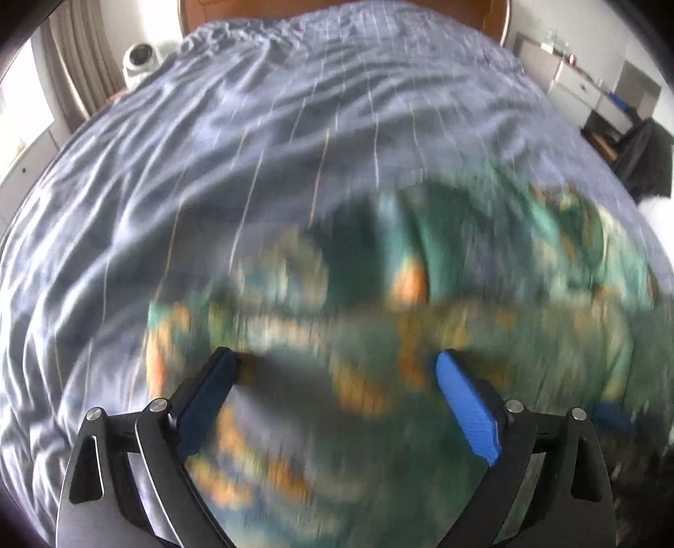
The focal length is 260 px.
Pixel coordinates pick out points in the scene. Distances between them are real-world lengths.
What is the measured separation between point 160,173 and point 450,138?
34.1cm

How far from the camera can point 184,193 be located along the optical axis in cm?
16.8

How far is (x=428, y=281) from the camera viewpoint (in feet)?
0.423

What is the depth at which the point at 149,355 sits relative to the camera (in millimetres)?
110

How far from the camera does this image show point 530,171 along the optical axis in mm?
264

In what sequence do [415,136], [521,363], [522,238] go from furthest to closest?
[415,136]
[522,238]
[521,363]

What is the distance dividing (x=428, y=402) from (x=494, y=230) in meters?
0.125

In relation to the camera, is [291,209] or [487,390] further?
[291,209]

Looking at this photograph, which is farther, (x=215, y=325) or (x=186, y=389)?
(x=215, y=325)

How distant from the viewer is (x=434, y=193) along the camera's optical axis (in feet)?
0.515

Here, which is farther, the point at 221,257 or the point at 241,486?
the point at 221,257

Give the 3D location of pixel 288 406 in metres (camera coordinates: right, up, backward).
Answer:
(-0.020, -0.052, -0.100)

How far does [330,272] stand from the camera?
0.442 ft

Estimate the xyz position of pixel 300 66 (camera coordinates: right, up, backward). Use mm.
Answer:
(-75, 468, -424)

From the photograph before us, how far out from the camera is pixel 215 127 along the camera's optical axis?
26.6cm

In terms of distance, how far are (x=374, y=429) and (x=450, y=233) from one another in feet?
0.378

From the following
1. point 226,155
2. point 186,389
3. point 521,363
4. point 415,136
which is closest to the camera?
point 186,389

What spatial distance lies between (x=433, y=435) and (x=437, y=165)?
24.2 cm

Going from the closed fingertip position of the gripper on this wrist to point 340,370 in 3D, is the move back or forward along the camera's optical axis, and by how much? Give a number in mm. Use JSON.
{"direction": "back", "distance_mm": 23}

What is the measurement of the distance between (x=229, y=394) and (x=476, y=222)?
0.174 meters

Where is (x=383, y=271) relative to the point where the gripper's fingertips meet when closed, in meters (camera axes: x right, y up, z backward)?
(0.025, 0.040, -0.002)

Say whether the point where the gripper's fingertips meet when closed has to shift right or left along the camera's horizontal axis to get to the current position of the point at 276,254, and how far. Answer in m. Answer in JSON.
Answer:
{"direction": "left", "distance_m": 0.032}

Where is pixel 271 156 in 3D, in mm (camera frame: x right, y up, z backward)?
(-52, 103, -193)

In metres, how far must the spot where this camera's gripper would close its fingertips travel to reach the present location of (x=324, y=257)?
0.049

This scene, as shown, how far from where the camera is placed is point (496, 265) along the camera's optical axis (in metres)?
0.146

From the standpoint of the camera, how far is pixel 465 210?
155 millimetres

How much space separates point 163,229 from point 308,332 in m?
0.129
